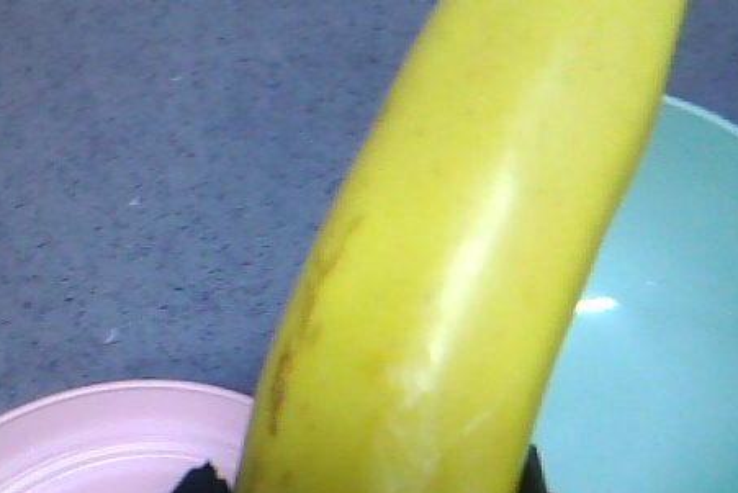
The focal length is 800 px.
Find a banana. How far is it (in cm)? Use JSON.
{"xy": [416, 344], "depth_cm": 9.6}
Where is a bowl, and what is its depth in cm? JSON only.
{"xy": [717, 433], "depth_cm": 32.4}
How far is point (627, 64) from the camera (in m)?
0.106
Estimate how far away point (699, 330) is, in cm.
34.2
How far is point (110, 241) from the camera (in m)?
0.359
